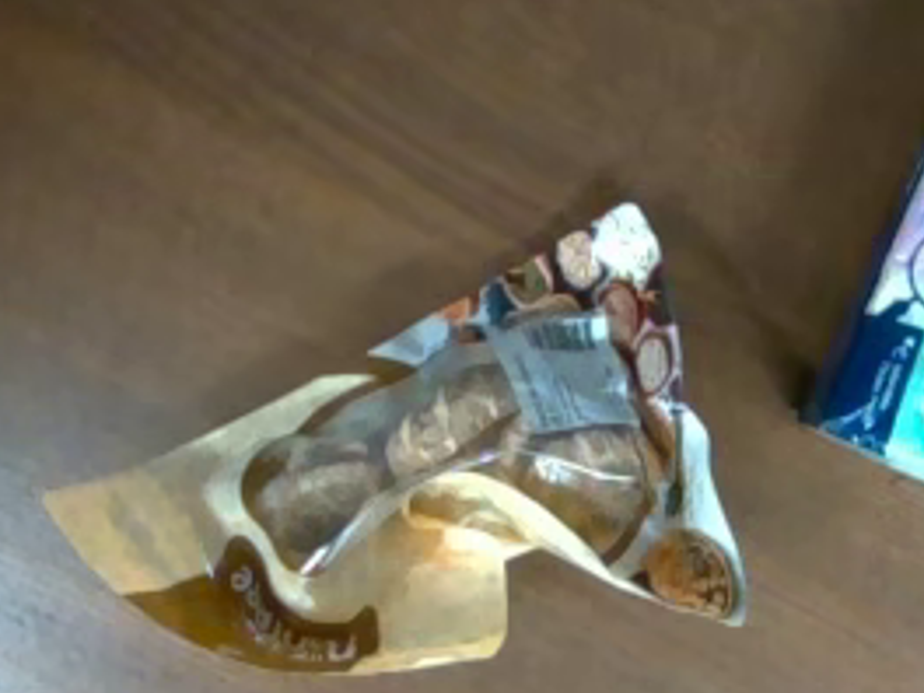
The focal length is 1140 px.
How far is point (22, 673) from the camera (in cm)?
41.0
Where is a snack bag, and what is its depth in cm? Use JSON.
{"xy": [313, 537], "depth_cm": 35.4}
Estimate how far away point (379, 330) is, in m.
0.394
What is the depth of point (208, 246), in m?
0.397
